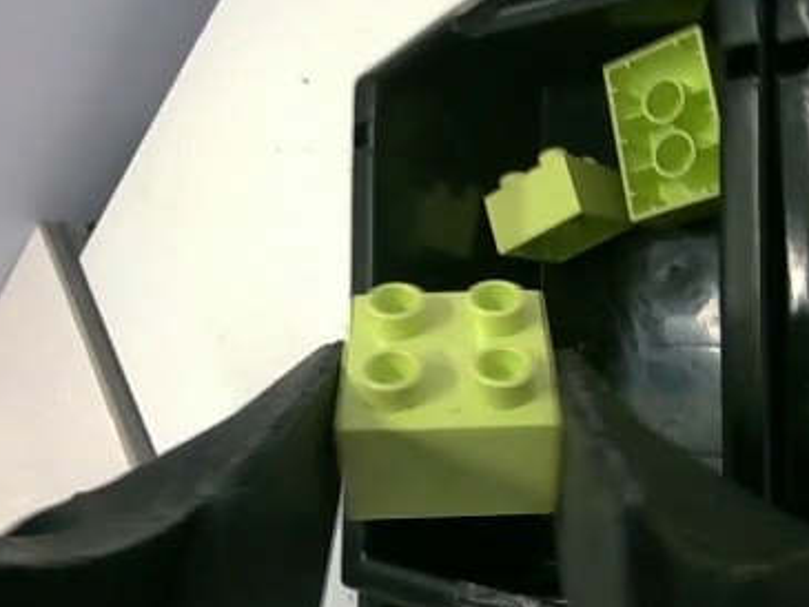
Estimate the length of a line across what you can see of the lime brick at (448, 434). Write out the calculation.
Actual span ≈ 3.7 cm
Opposite edges: (443, 293), (451, 514)
Span in the image = √((451 - 443)² + (514 - 293)²) = 221 px
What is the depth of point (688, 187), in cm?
23.6
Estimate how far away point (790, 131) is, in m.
0.167
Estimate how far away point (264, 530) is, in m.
0.092
